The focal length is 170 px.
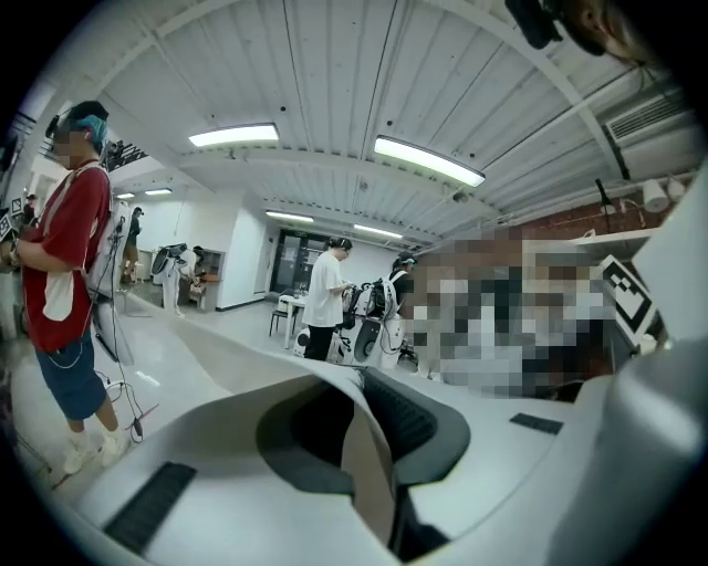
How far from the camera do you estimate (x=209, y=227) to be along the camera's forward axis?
2928 millimetres

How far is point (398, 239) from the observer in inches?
177.41

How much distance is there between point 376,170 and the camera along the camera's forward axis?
2051 millimetres

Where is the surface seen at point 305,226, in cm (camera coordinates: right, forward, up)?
(-152.8, 472.8, 177.9)

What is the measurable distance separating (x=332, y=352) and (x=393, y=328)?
1.060 metres

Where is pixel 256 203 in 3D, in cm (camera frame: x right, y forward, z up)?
(-254.0, 359.6, 205.7)

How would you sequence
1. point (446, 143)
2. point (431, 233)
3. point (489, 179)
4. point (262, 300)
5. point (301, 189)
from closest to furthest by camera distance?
point (446, 143) → point (489, 179) → point (301, 189) → point (431, 233) → point (262, 300)

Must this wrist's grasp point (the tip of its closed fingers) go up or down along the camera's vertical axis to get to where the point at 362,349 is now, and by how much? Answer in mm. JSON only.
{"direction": "down", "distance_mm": 615}

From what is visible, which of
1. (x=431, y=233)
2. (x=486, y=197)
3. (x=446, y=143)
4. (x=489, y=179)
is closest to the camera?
(x=446, y=143)

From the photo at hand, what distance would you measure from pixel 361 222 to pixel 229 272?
3.347 metres

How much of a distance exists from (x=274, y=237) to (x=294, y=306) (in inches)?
136.86

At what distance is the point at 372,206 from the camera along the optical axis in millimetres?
3441

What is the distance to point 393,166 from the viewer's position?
204.4 centimetres

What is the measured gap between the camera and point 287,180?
110.86 inches

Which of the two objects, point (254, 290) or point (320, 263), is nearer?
point (320, 263)

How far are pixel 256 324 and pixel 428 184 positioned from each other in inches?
153.35

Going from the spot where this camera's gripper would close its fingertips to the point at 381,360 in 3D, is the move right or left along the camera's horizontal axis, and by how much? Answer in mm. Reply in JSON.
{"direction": "right", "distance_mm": 238}

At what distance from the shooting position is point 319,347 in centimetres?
157.6

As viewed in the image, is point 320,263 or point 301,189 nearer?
point 320,263

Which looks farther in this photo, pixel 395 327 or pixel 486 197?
pixel 486 197

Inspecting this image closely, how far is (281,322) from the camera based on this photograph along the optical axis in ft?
11.279

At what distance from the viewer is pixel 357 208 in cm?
368.6

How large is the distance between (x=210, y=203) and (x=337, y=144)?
3.323 m

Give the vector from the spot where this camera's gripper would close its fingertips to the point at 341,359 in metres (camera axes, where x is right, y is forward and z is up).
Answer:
(-0.229, 2.120, -0.996)

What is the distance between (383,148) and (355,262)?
353.2 centimetres

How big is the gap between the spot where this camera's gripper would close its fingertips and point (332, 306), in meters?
1.437

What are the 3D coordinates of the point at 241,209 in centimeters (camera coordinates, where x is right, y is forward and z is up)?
(-256.7, 310.7, 169.6)
